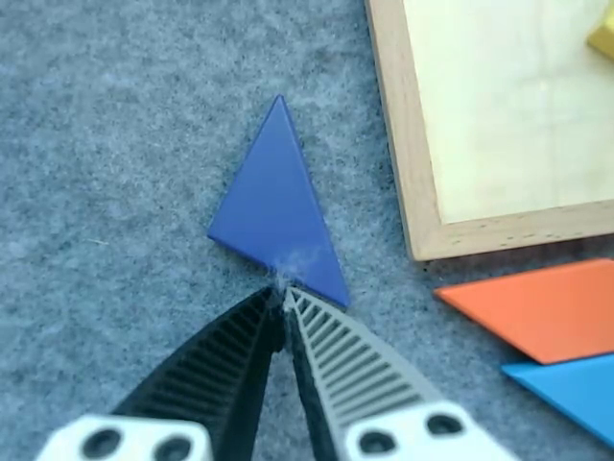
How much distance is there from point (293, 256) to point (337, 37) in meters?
0.07

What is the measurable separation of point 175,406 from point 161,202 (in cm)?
6.9

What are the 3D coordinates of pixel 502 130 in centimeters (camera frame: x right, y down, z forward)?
(5.6, -2.9, 12.5)

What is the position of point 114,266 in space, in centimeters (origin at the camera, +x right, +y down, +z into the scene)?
(-5.9, 1.1, 13.2)

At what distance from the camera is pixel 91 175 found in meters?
0.14

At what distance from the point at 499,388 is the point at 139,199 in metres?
0.12

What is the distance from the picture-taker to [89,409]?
0.13 m

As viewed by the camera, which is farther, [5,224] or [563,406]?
[5,224]

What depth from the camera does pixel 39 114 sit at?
13.7cm

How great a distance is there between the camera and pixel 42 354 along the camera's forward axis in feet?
0.43

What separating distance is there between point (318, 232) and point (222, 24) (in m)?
0.07

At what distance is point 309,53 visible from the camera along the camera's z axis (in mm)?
133

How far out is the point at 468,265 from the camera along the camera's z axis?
0.412ft

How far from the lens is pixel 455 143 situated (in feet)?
0.41

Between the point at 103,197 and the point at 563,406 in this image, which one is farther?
the point at 103,197

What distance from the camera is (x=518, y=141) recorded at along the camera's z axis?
12.4 centimetres

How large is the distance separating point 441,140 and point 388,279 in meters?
0.04

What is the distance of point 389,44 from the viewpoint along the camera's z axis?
0.411ft

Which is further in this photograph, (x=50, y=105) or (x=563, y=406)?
(x=50, y=105)

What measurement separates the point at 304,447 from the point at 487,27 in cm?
13.3

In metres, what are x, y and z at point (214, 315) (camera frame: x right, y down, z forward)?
(-0.028, 0.025, 0.129)
